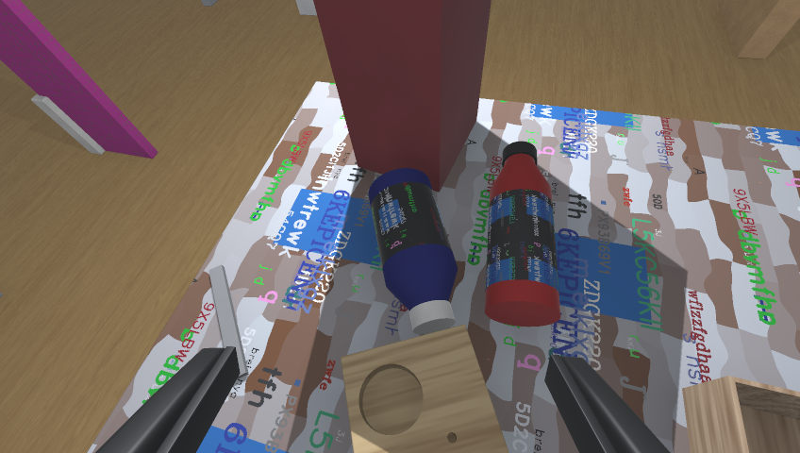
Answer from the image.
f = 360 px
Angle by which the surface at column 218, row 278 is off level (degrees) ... 1
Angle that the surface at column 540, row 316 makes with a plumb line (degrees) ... 0
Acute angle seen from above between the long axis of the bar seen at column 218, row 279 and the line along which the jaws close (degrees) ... 63
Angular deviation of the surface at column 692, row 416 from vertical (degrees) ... 0
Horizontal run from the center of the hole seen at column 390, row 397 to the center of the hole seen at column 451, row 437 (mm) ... 39
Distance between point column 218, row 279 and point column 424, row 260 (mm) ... 184
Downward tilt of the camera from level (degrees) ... 57
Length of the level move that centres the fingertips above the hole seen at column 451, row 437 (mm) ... 23
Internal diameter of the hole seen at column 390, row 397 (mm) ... 37
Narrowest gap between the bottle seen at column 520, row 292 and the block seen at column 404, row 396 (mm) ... 24
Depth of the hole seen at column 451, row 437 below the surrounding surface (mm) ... 10
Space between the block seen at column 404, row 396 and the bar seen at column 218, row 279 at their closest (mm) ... 80
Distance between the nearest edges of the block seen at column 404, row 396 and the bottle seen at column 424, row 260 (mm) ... 9
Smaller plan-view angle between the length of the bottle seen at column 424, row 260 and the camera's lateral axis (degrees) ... 79
